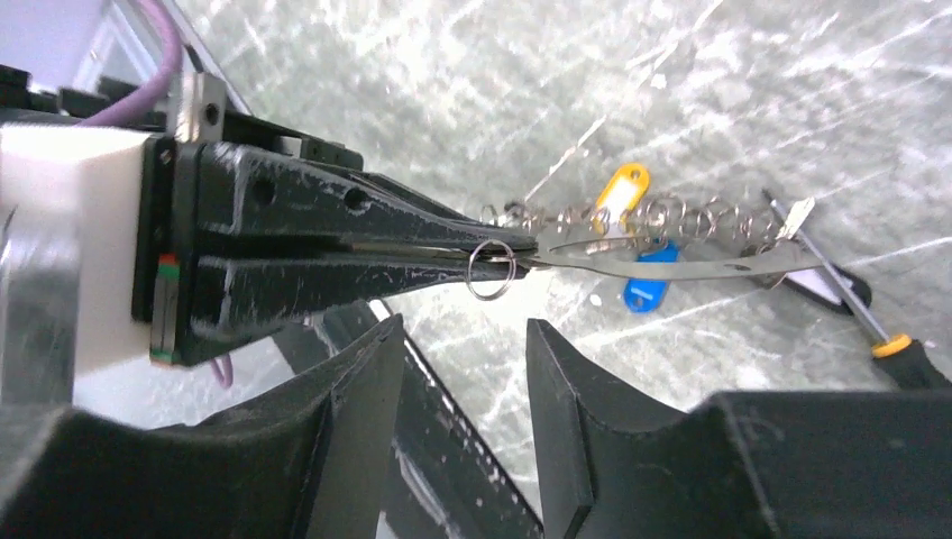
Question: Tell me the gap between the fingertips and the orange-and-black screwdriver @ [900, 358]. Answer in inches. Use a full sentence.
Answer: The distance from the fingertips to the orange-and-black screwdriver @ [900, 358] is 9.1 in.

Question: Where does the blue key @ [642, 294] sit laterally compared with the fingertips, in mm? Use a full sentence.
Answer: The lateral offset of the blue key @ [642, 294] from the gripper fingertips is 102 mm to the right.

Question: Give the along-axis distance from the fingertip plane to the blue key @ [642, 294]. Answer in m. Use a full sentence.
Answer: The axial distance from the jaws to the blue key @ [642, 294] is 0.099 m.

